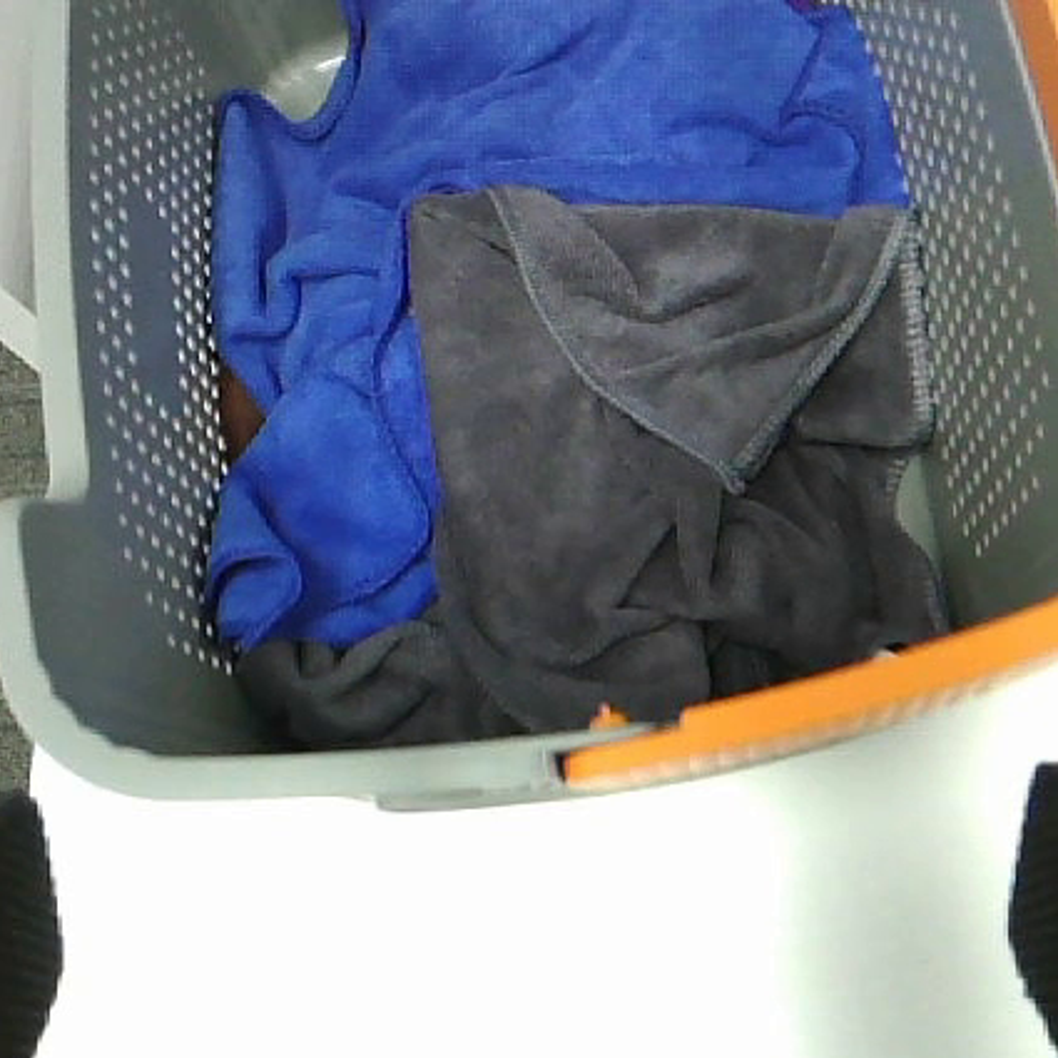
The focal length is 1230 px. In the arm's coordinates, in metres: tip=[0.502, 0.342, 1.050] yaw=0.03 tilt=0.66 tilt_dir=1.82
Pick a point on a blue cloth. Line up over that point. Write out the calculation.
Blue cloth: at (481, 148)
Spot straight below the gripper: (656, 887)
Error right in the picture ≈ -0.056 m
Error up in the picture ≈ 0.260 m
Picture right, in the arm's axes = (cos(yaw), sin(yaw)) = (cos(0.03), sin(0.03)) = (1.000, 0.030)
Picture up, in the arm's axes = (-sin(yaw), cos(yaw)) = (-0.030, 1.000)
Move = error right · picture right + error up · picture up = -0.056 · (1.000, 0.030) + 0.260 · (-0.030, 1.000) = (-0.064, 0.258) m
New position = tip + move = (0.502, 0.342) + (-0.064, 0.258) = (0.438, 0.600) m
Length of the move = √((-0.064)² + 0.258²) = 0.266 m
Lined up already (within 0.02 m)? 0.266 ≥ 0.02, so no
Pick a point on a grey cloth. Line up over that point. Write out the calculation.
Grey cloth: at (680, 424)
Spot straight below the gripper: (656, 887)
Error right in the picture ≈ 0.013 m
Error up in the picture ≈ 0.147 m
Picture right, in the arm's axes = (cos(yaw), sin(yaw)) = (cos(0.03), sin(0.03)) = (1.000, 0.030)
Picture up, in the arm's axes = (-sin(yaw), cos(yaw)) = (-0.030, 1.000)
Move = error right · picture right + error up · picture up = 0.013 · (1.000, 0.030) + 0.147 · (-0.030, 1.000) = (0.009, 0.147) m
New position = tip + move = (0.502, 0.342) + (0.009, 0.147) = (0.511, 0.489) m
Length of the move = √(0.009² + 0.147²) = 0.147 m
Lined up already (within 0.02 m)? 0.147 ≥ 0.02, so no
